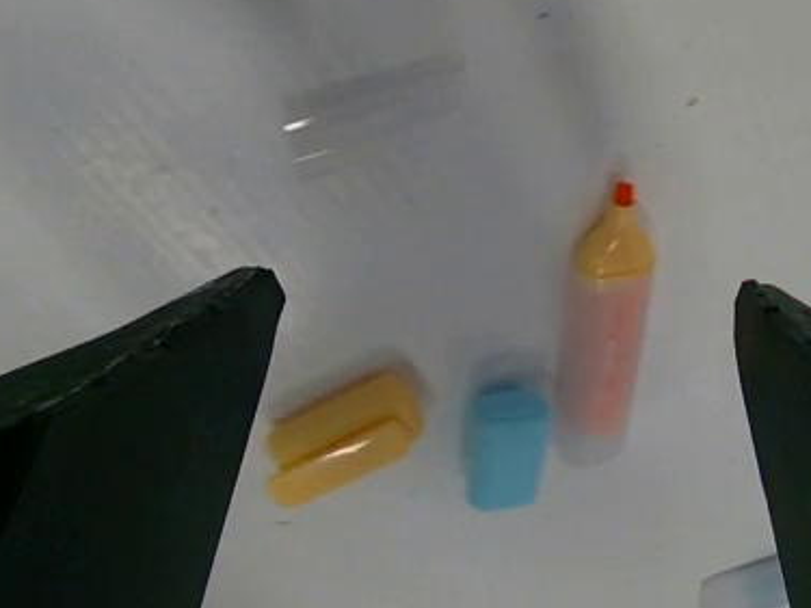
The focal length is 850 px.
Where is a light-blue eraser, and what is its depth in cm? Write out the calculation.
Pixel: (507, 418)
Edge pixels: (466, 445), (548, 445)
Size in pixels = 548 - 466 = 82 px
Actual size ≈ 2.5 cm
Distance = focal length * actual size / size in pixels = 850 * 2.5 / 82 = 25.9 cm
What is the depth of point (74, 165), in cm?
18.4
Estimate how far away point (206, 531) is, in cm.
12.2
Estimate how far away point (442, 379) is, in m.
0.250
